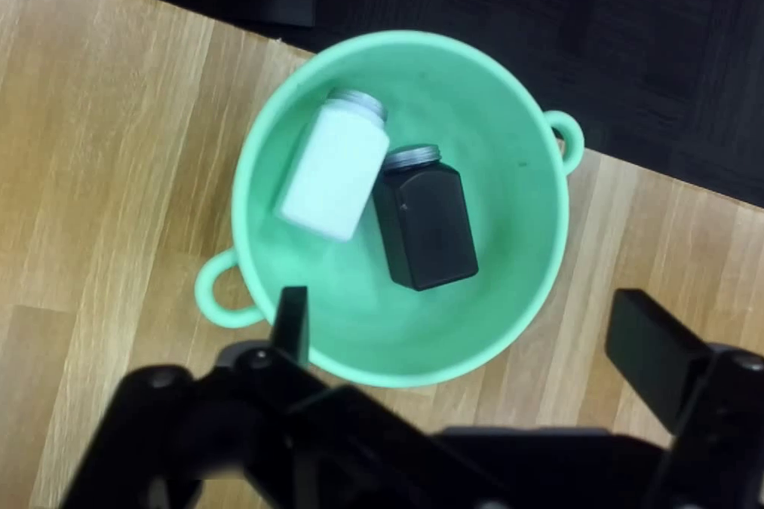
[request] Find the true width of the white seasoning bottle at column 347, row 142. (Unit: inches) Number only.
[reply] 1.4
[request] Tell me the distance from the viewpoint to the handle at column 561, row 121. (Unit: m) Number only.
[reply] 0.272
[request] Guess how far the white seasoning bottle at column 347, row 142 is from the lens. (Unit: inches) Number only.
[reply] 9.9
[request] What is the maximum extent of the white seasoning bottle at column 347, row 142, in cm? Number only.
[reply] 7.1
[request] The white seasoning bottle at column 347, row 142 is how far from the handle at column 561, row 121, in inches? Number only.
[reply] 4.2
